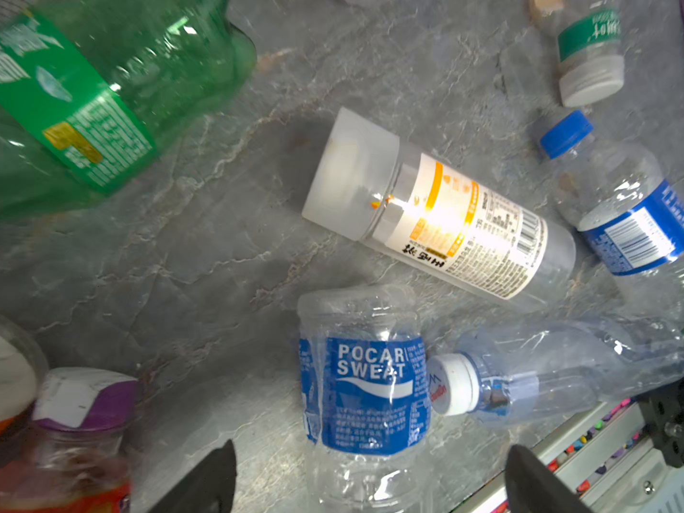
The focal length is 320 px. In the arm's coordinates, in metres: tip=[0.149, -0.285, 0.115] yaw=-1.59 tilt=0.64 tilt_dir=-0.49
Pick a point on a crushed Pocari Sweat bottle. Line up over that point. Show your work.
Crushed Pocari Sweat bottle: pixel (363, 399)
Where the gripper would land: (322, 414)
Offset right in the image ~ 0.016 m
Offset up in the image ~ 0.007 m
Image right, in the arm's axes = (cos(yaw), sin(yaw)) = (cos(-1.59), sin(-1.59)) = (-0.019, -1.000)
Image up, in the arm's axes = (-sin(yaw), cos(yaw)) = (1.000, -0.019)
Move = offset right * image right + offset up * image up = 0.016 * (-0.019, -1.000) + 0.007 * (1.000, -0.019) = (0.007, -0.016) m
Target = tip + move = (0.149, -0.285) + (0.007, -0.016) = (0.156, -0.301) m
Distance to move = sqrt(0.007**2 + (-0.016)**2) = 0.017 m
Already lined up (within 0.02 m)? 0.017 < 0.02, so yes
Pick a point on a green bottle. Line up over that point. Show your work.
Green bottle: pixel (61, 109)
Where the gripper would land: (322, 414)
Offset right in the image ~ -0.099 m
Offset up in the image ~ 0.112 m
Image right, in the arm's axes = (cos(yaw), sin(yaw)) = (cos(-1.59), sin(-1.59)) = (-0.019, -1.000)
Image up, in the arm's axes = (-sin(yaw), cos(yaw)) = (1.000, -0.019)
Move = offset right * image right + offset up * image up = -0.099 * (-0.019, -1.000) + 0.112 * (1.000, -0.019) = (0.114, 0.097) m
Target = tip + move = (0.149, -0.285) + (0.114, 0.097) = (0.263, -0.188) m
Distance to move = sqrt(0.114**2 + 0.097**2) = 0.150 m
Already lined up (within 0.02 m)? 0.150 >= 0.02, so no
